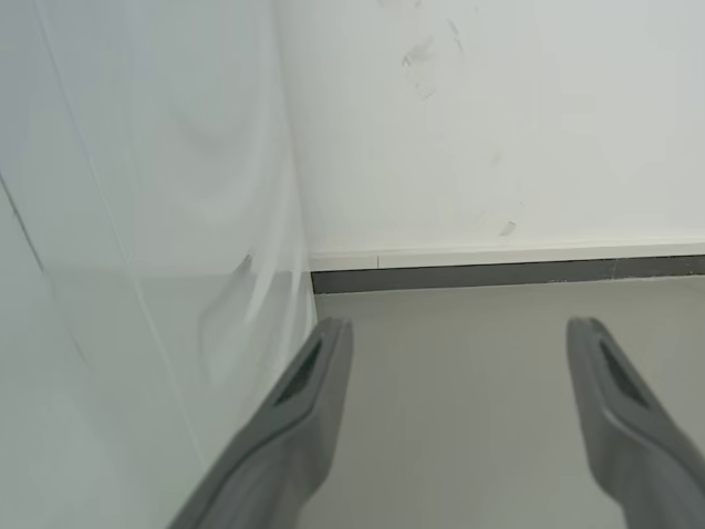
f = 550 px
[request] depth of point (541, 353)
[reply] The estimated depth of point (541, 353) from the camera is 76.6 centimeters.
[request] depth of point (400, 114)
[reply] The estimated depth of point (400, 114) from the camera is 79.1 centimeters.
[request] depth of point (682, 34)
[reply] The estimated depth of point (682, 34) from the camera is 69.8 centimeters.
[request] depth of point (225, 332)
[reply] The estimated depth of point (225, 332) from the camera is 41.8 centimeters.
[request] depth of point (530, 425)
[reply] The estimated depth of point (530, 425) from the camera is 65.8 centimeters.
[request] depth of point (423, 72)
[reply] The estimated depth of point (423, 72) from the camera is 75.8 centimeters.
